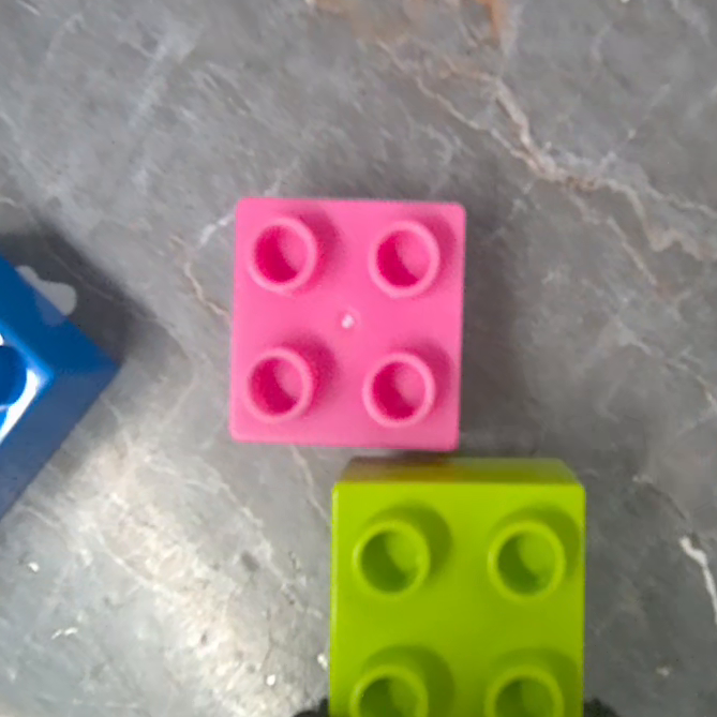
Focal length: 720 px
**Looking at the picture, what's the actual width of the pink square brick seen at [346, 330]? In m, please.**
roughly 0.031 m

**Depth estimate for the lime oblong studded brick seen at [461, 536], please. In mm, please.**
Maybe 89 mm.

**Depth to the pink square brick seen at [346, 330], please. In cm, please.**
It's roughly 9.9 cm from the lens.

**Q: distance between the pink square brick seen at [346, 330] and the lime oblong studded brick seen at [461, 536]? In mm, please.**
~30 mm

